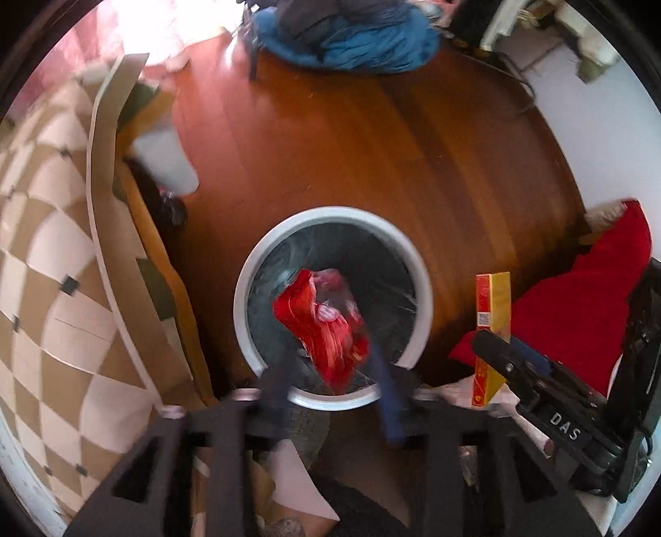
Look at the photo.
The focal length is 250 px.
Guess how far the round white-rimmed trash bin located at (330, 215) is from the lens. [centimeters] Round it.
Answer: From the lens, the round white-rimmed trash bin located at (330, 215) is about 31 centimeters away.
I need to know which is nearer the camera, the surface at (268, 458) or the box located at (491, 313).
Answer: Of the surface at (268, 458) and the box located at (491, 313), the shallower in depth is the box located at (491, 313).
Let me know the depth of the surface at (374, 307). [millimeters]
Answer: Measured from the camera, the surface at (374, 307) is 451 millimeters away.
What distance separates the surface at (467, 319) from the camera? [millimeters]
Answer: From where the picture was taken, the surface at (467, 319) is about 680 millimeters away.
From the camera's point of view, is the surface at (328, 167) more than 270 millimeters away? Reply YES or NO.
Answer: YES
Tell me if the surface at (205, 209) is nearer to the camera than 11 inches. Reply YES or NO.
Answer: NO
